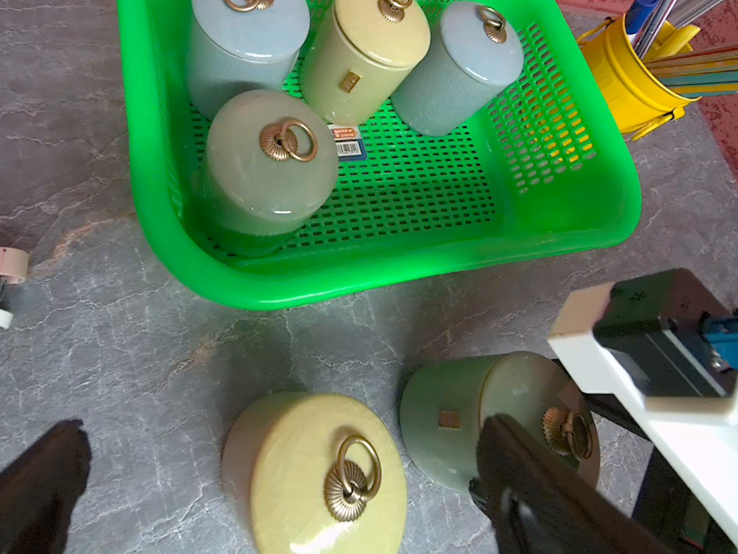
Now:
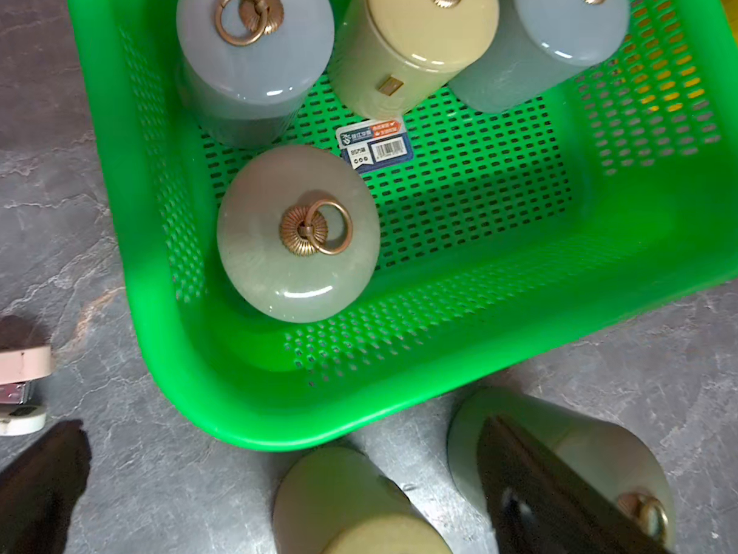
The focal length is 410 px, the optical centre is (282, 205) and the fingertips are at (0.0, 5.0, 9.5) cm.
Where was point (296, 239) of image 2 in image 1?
[272, 146]
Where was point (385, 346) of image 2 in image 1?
[339, 252]
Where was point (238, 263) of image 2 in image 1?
[223, 161]
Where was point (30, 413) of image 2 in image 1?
[0, 307]
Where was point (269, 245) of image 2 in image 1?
[249, 148]
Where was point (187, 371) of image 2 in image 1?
[177, 233]
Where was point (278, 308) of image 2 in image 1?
[251, 200]
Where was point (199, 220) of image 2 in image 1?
[183, 161]
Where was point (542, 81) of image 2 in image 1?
[466, 107]
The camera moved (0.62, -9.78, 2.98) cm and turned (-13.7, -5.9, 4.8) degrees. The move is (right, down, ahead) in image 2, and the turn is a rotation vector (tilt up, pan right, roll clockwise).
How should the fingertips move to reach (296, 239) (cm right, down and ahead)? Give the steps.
In image 1: (272, 146)
Lens distortion: small
Without the rotation = (272, 146) rotated by (13.7, 5.9, -4.8) degrees = (306, 39)
Shift in y = 39 − 239 = -200 px
Pixels from centre = 39 − 205 = -166 px
Depth = (focal length × move down − pixels from centre × move ahead) ÷ shift = (410 × (-9.78) − (-166) × 2.98) ÷ (-200) = (-4009.8 − (-494.68)) ÷ (-200) = -3515.12 ÷ (-200) = 17.6 cm
Right of the camera = (x − centre x) × depth ÷ focal length = (296 − 282) × 17.6 ÷ 410 = 0.6 cm
Down from the camera = (y − centre y) × depth ÷ focal length = (239 − 205) × 17.6 ÷ 410 = 1.5 cm
From the fingertips = (right, down, depth) − fingertips = (0.6, 1.5, 17.6) − (0.0, 5.0, 9.5) = (0.6, -3.5, 8.1) cm
Between the fingers? no
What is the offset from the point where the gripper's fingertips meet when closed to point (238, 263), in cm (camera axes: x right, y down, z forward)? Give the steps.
In image 1: (223, 161)
Lens distortion: small
Without the rotation = (223, 161) rotated by (13.7, 5.9, -4.8) degrees = (256, 62)
Shift in y = 62 − 263 = -201 px
Pixels from centre = 62 − 205 = -143 px
Depth = (focal length × move down − pixels from centre × move ahead) ÷ shift = (410 × (-9.78) − (-143) × 2.98) ÷ (-201) = (-4009.8 − (-426.14)) ÷ (-201) = -3583.66 ÷ (-201) = 17.8 cm
Right of the camera ≈ -1.9 cm
Down from the camera ≈ 2.3 cm
From the fingertips = (right, down, depth) − fingertips = (-1.9, 2.3, 17.8) − (0.0, 5.0, 9.5) = (-1.9, -2.7, 8.3) cm
Between the fingers? no
